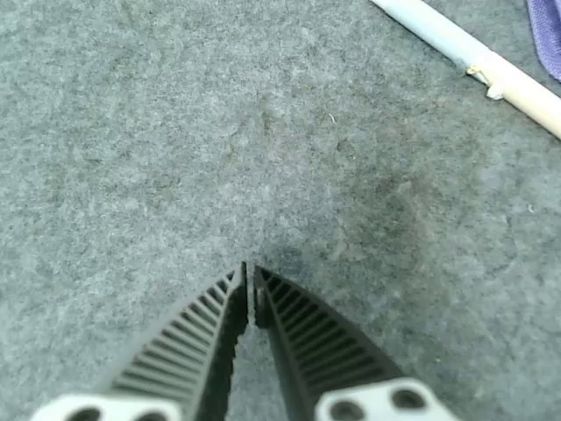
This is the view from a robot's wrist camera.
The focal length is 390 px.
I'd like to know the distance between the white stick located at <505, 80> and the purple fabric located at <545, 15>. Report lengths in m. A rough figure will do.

0.05 m

